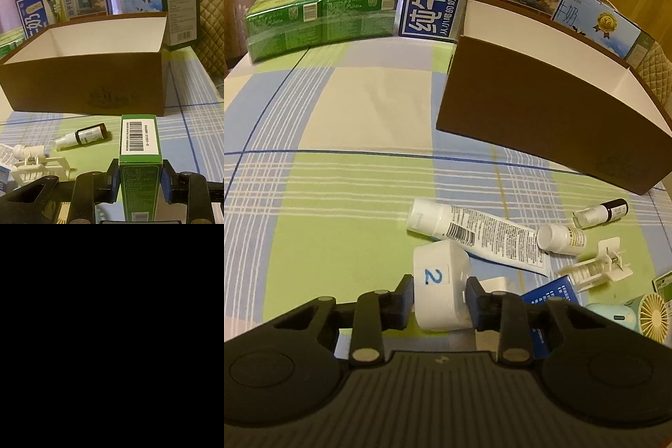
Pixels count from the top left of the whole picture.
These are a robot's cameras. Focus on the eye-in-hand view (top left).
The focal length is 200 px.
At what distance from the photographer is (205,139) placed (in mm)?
286

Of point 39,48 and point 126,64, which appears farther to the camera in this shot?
point 39,48

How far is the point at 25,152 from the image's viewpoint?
0.277 metres

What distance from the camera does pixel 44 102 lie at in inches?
15.84

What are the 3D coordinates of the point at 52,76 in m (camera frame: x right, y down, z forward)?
(-0.106, -0.061, 0.351)

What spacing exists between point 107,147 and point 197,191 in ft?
0.816

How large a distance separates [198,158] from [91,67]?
0.209 meters

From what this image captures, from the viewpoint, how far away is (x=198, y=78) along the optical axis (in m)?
0.415

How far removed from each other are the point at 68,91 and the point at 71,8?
320 millimetres

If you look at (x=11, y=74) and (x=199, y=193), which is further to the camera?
(x=11, y=74)

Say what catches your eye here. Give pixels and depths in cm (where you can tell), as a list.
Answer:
- open brown box [85, 87]: 34.6 cm
- dark spray bottle [85, 136]: 31.8 cm
- barcode label [139, 139]
- white plastic clip [41, 167]: 25.9 cm

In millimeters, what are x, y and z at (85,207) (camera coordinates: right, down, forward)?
(-10, 33, 67)

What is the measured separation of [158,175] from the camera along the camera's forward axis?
4.12 inches

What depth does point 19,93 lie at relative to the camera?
0.405 m

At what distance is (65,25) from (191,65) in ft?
1.176

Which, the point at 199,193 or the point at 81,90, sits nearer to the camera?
the point at 199,193

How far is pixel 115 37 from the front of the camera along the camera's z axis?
52.7 cm

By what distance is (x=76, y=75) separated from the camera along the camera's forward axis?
13.18 inches
